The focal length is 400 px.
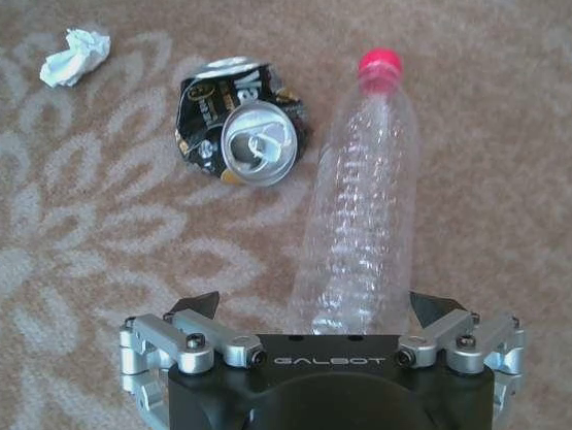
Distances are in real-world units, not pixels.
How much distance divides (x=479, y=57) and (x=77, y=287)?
377 millimetres

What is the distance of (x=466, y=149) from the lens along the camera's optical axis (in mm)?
313

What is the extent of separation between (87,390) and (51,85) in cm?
22.8

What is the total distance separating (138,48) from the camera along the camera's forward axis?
346 millimetres

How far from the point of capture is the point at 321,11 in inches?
14.91

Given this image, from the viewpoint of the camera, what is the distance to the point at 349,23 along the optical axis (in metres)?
0.373

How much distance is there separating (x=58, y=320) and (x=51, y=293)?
18mm

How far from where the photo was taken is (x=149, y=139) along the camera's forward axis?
1.001 feet

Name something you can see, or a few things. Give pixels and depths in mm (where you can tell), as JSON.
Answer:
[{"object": "scrap", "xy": [75, 57], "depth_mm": 310}, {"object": "can", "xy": [241, 135], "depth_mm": 268}, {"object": "bottle", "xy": [363, 216]}]

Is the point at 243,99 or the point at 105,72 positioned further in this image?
the point at 105,72

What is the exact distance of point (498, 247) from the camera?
0.903 feet

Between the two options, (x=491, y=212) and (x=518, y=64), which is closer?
(x=491, y=212)

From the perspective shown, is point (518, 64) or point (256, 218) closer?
point (256, 218)

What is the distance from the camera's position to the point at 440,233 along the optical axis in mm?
279

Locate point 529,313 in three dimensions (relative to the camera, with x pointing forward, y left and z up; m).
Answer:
(0.255, -0.157, -0.064)

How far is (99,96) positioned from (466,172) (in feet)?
0.963

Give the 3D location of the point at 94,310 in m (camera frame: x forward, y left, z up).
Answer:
(0.247, 0.116, -0.058)

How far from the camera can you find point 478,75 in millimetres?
350
